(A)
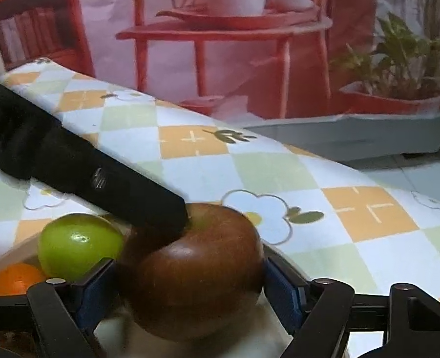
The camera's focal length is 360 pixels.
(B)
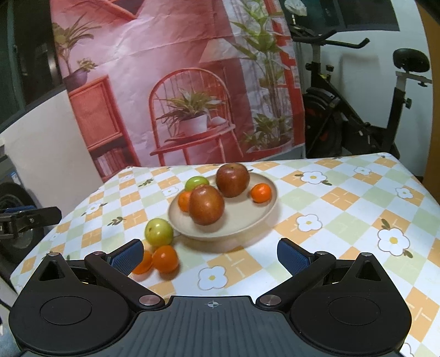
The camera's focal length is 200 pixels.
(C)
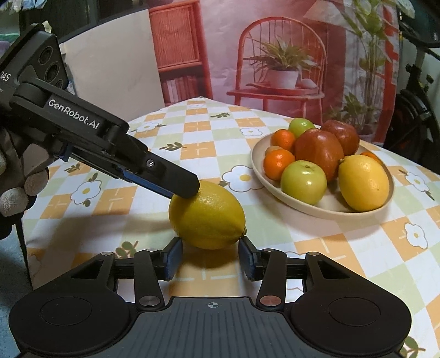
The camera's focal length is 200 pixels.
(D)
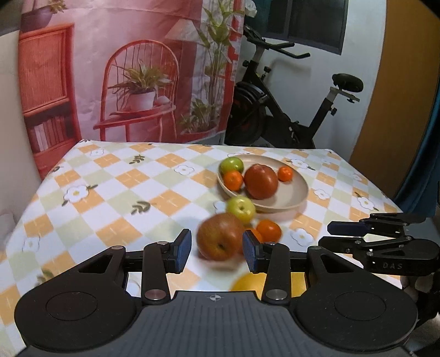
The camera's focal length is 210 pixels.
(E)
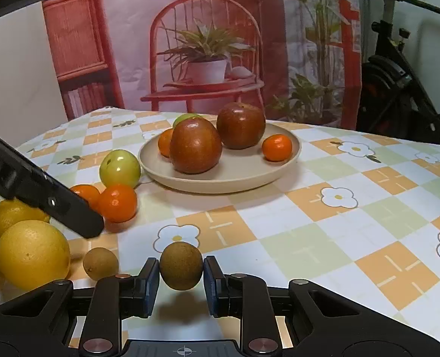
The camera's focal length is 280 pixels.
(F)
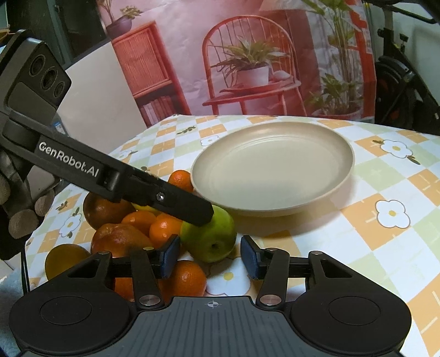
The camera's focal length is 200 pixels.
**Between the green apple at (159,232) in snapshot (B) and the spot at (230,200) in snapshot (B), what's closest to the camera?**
The green apple at (159,232) in snapshot (B), I think.

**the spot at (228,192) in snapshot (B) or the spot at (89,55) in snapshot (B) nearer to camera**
I'd say the spot at (228,192) in snapshot (B).

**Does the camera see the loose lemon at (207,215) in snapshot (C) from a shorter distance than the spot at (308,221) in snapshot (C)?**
yes

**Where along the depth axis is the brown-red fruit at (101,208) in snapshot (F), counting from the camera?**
That's 7.6 inches.

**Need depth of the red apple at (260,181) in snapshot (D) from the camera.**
That's 14.2 inches.

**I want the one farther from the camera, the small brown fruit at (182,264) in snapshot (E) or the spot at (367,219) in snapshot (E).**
The farther one is the spot at (367,219) in snapshot (E).

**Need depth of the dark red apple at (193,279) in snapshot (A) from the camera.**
I'd say 4.6 inches.

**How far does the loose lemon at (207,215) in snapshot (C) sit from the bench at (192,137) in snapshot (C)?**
It's about 10.5 inches.

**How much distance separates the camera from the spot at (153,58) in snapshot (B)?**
29.9 inches or so.

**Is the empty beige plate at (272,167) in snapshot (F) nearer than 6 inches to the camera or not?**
no

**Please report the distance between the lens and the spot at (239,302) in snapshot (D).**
I'd say 2.2 inches.

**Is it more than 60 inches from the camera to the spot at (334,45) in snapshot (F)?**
no

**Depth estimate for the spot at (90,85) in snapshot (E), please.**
About 33.5 inches.

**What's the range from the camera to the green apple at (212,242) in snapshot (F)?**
Roughly 5.7 inches.

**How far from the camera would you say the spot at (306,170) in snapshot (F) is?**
Roughly 8.6 inches.

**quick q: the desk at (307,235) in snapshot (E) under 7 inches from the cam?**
no

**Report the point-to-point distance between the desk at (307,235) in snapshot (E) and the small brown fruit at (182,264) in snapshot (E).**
They're about 5.0 inches apart.

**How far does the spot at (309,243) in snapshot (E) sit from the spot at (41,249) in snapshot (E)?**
Best guess: 7.8 inches.

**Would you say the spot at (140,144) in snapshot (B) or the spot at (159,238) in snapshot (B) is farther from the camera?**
That would be the spot at (140,144) in snapshot (B).

